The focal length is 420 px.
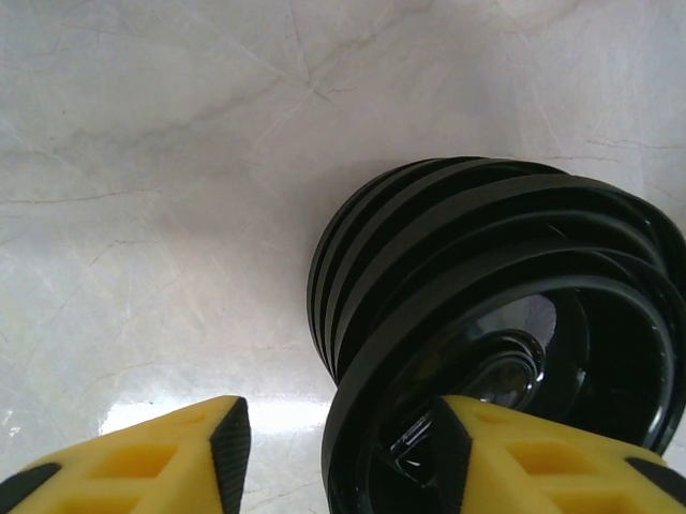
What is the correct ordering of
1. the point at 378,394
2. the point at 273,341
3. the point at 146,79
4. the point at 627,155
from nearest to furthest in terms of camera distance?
the point at 378,394, the point at 146,79, the point at 273,341, the point at 627,155

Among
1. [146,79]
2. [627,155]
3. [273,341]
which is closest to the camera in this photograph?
[146,79]

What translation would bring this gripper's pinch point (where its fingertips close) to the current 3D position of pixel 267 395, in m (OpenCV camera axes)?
(-0.026, 0.015, 0.061)

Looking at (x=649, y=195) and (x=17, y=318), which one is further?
(x=649, y=195)

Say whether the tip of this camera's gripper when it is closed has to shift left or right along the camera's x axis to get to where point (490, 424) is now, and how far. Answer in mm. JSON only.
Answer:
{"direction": "right", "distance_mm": 26}

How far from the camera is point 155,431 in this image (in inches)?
2.85

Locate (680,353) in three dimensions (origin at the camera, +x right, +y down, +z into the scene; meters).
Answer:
(0.080, 0.022, 0.097)

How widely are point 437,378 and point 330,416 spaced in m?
0.033

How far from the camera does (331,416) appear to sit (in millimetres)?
79

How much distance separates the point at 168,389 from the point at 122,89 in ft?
0.315

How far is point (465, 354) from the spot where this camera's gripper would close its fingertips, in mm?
34

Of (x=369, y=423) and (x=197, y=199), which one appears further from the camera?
(x=197, y=199)

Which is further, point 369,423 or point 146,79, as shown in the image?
point 146,79

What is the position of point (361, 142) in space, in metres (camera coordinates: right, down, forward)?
(0.008, -0.039, 0.144)

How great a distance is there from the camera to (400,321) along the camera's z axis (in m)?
0.076

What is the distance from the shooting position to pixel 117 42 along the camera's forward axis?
0.384 feet

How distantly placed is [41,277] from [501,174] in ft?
0.432

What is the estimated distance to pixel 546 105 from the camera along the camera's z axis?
0.533 feet

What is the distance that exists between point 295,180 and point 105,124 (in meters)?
0.058

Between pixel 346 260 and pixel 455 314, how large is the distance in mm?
37

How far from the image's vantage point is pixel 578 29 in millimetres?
159

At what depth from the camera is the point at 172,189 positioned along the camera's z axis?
129mm

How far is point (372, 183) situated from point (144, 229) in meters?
0.073

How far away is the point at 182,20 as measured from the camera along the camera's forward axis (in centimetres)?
12.1

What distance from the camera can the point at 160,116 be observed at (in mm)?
124

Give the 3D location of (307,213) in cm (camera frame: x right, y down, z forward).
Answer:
(-1.0, -1.5, 14.4)

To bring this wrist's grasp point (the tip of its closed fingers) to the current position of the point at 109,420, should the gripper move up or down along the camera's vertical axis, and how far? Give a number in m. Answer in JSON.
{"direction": "down", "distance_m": 0.019}
